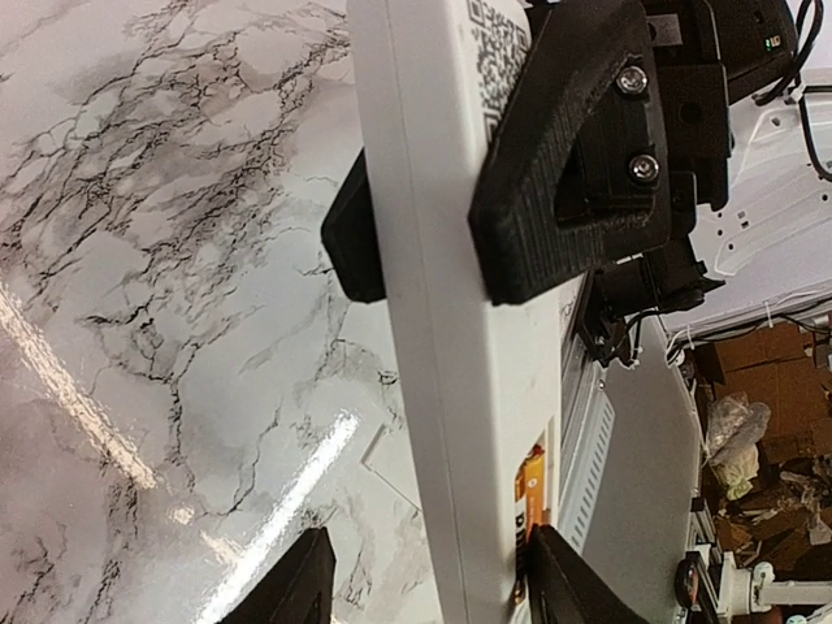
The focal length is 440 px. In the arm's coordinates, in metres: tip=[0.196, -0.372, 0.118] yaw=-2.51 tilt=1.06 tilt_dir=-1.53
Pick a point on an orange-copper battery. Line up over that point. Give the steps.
Orange-copper battery: at (536, 462)
Spot straight below the gripper: (428, 549)
Error right in the picture ≈ 0.008 m
Error up in the picture ≈ 0.019 m
Picture right, in the arm's axes = (cos(yaw), sin(yaw)) = (cos(-2.51), sin(-2.51)) = (-0.807, -0.590)
Picture up, in the arm's axes = (-sin(yaw), cos(yaw)) = (0.590, -0.807)
Move = error right * picture right + error up * picture up = 0.008 * (-0.807, -0.590) + 0.019 * (0.590, -0.807) = (0.005, -0.020) m
New position = tip + move = (0.196, -0.372) + (0.005, -0.020) = (0.201, -0.392) m
Length of the move = sqrt(0.005^2 + (-0.020)^2) = 0.021 m
Lined up before the move (within 0.02 m)? 0.021 >= 0.02, so no
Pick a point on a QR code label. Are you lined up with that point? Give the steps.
QR code label: at (501, 39)
Spot straight below the gripper: (428, 549)
Error right in the picture ≈ -0.038 m, ignoring height (the point only appears right of the landing spot because of the viewpoint)
Error up in the picture ≈ 0.079 m
Picture right, in the arm's axes = (cos(yaw), sin(yaw)) = (cos(-2.51), sin(-2.51)) = (-0.807, -0.590)
Picture up, in the arm's axes = (-sin(yaw), cos(yaw)) = (0.590, -0.807)
Move = error right * picture right + error up * picture up = -0.038 * (-0.807, -0.590) + 0.079 * (0.590, -0.807) = (0.077, -0.041) m
New position = tip + move = (0.196, -0.372) + (0.077, -0.041) = (0.273, -0.413) m
Length of the move = sqrt(0.077^2 + (-0.041)^2) = 0.087 m
Lined up (within 0.02 m)? 0.087 >= 0.02, so no
